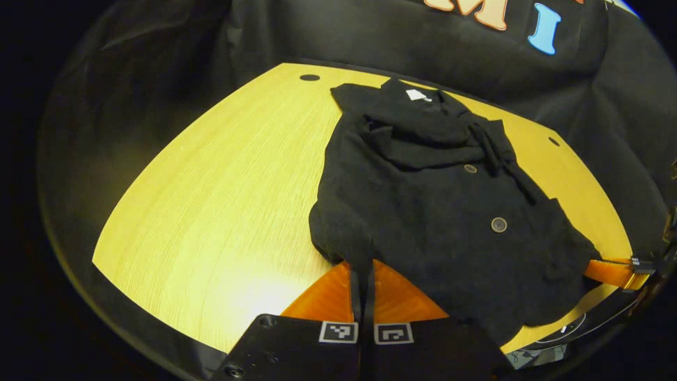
[request] If you stretched a string from the black buttoned garment @ x=437, y=209 straight to the yellow wooden table @ x=222, y=195, how long would it be? I need it in inches.
[reply] About 9.3 inches
[request] Distance of the spot at x=372, y=111 from the lens? I need it in inches.
[reply] About 12.5 inches
[request] need distance the spot at x=278, y=13 to the spot at x=532, y=206
I need it in inches.
[reply] About 39.3 inches
[request] So how far away from us is the black buttoned garment @ x=437, y=209 in this picture? I need it in inches.
[reply] About 8.7 inches
[request] Give me the depth of the yellow wooden table @ x=222, y=195. I need it in inches.
[reply] About 8.6 inches
[request] I'd like the distance from the camera to the spot at x=256, y=297. I need it in inches.
[reply] About 6.0 inches
[request] Could you estimate how far the spot at x=536, y=151 is from the camera? I need it in inches.
[reply] About 14.5 inches
[request] Is the gap between the camera and the spot at x=532, y=206 smaller than 4 inches? True or false?
[reply] False
